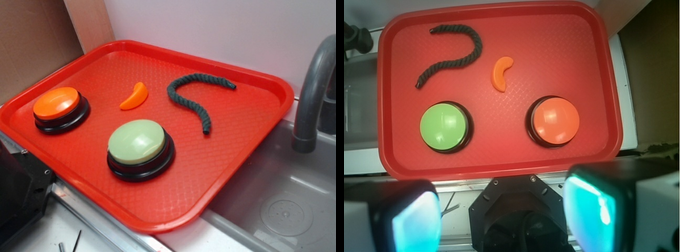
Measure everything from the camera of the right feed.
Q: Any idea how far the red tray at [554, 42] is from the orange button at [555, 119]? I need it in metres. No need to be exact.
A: Roughly 0.15 m in a straight line.
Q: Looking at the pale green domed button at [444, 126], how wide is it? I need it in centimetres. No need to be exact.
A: Somewhere near 8 cm.
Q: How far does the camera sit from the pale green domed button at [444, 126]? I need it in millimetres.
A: Roughly 246 mm.
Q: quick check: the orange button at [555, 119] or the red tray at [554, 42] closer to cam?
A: The orange button is nearer.
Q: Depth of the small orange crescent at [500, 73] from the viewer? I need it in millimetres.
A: The small orange crescent at [500, 73] sits about 280 mm away.
